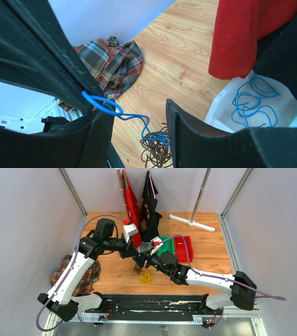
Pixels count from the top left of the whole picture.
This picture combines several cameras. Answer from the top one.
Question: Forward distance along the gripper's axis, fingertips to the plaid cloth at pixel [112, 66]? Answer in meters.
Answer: Around 0.267 meters.

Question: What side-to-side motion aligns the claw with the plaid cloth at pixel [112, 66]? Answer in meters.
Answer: Left: 0.106 meters.

